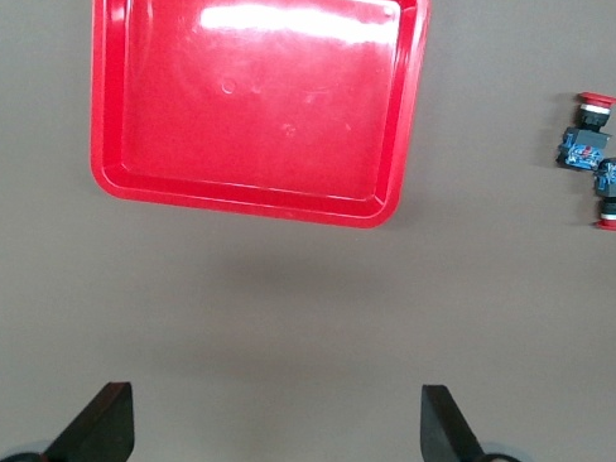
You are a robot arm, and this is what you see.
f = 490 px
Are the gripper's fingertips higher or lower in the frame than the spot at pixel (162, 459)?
higher
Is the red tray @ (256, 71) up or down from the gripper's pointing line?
up
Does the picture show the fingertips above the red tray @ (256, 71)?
no
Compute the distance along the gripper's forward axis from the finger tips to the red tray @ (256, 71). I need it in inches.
~14.8 inches
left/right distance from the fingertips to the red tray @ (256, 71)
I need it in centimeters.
left: 4.7 centimeters
